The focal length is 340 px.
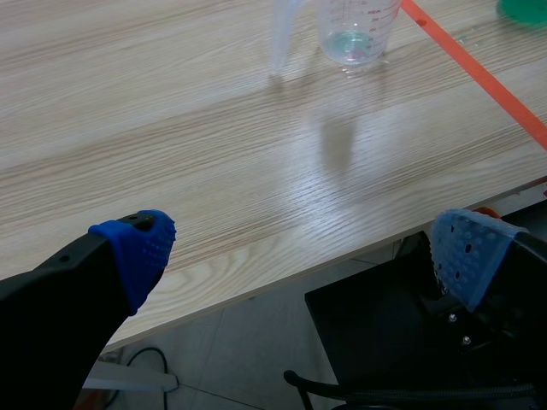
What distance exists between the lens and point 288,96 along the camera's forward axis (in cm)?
34.2

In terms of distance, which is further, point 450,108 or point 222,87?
point 222,87

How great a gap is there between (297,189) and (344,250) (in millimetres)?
67

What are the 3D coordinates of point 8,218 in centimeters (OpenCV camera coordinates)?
(-24.0, 0.6, 29.7)

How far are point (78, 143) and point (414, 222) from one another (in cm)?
32.4

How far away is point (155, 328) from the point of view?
246 millimetres

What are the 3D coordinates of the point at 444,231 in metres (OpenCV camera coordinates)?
(0.052, 0.006, 0.103)

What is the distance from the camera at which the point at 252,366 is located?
0.834 m

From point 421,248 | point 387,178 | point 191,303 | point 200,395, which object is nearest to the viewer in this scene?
point 191,303

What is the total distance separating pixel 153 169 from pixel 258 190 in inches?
4.03

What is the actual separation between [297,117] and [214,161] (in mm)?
91

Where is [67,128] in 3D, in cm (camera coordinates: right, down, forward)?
(-21.5, -8.6, 34.3)

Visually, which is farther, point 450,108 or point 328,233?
point 450,108

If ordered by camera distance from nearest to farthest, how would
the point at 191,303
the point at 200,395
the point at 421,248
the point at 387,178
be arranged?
the point at 191,303, the point at 387,178, the point at 421,248, the point at 200,395

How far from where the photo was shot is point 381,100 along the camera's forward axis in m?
0.331

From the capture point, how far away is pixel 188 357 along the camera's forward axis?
85.4 cm

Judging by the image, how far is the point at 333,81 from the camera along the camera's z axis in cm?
34.8

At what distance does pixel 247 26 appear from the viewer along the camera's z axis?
401 millimetres

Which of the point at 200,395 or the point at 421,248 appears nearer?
the point at 421,248

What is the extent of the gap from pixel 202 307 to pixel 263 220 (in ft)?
0.269

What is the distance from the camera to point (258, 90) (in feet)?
1.145

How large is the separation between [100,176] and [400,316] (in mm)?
392

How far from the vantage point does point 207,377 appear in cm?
83.0
